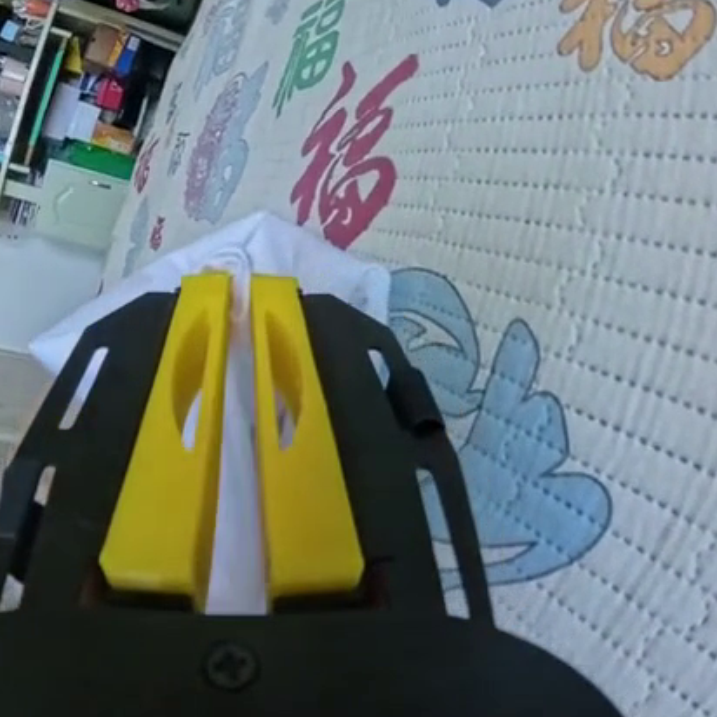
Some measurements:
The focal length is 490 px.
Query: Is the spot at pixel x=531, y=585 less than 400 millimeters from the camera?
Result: Yes
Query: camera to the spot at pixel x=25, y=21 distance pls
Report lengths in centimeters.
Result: That's 165.1 centimeters.
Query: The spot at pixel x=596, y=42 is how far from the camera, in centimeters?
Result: It's 14.8 centimeters away.
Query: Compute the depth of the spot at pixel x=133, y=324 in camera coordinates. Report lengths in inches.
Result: Roughly 3.7 inches.
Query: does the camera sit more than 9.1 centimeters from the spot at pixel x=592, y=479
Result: Yes
